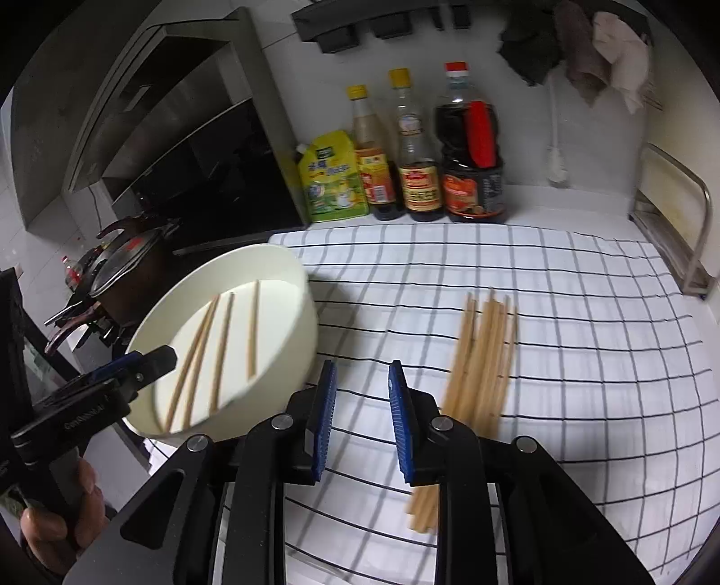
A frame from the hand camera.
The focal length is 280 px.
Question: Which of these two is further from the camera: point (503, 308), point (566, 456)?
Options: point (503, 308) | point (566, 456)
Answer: point (503, 308)

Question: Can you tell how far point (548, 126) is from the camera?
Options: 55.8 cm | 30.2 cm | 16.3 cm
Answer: 30.2 cm

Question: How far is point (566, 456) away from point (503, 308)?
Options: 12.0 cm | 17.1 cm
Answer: 17.1 cm

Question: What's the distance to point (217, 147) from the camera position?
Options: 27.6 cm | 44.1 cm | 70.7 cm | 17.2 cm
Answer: 44.1 cm

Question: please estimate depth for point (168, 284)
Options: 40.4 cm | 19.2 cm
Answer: 40.4 cm

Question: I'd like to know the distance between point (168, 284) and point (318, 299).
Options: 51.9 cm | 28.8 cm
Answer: 28.8 cm

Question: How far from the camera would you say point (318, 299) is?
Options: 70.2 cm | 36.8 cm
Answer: 36.8 cm

